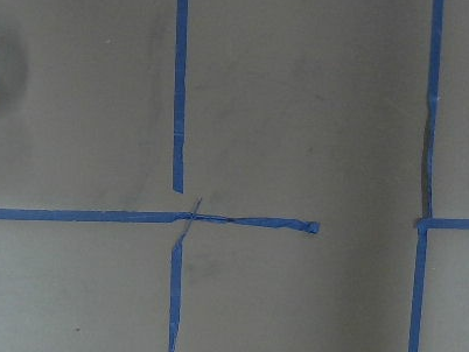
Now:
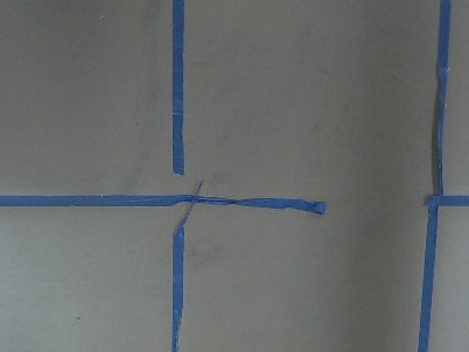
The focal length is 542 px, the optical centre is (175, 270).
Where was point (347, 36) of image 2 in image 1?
[342, 65]
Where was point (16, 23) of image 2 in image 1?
[26, 45]
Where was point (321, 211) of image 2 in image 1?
[315, 231]
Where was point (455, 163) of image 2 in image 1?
[444, 188]
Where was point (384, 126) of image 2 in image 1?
[376, 151]
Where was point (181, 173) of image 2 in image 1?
[180, 191]
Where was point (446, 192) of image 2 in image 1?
[435, 215]
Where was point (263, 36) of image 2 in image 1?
[261, 63]
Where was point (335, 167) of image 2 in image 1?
[329, 189]
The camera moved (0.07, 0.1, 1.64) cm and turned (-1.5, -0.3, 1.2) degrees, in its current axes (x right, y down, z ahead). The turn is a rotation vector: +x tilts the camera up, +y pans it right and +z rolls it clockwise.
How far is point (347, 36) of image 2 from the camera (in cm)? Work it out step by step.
Same point in image 1: (342, 65)
Lens distortion: small
With the camera's turn undone = (342, 65) rotated by (1.5, 0.3, -1.2) degrees = (342, 45)
Parallax in y = 45 - 36 = 9 px, too small to triangulate
Depth ~ 47.7 cm
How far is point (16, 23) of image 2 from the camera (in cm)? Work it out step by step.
Same point in image 1: (26, 45)
Lens distortion: small
With the camera's turn undone = (26, 45) rotated by (1.5, 0.3, -1.2) degrees = (23, 32)
Parallax in y = 32 - 23 = 9 px, too small to triangulate
Depth ~ 46.4 cm
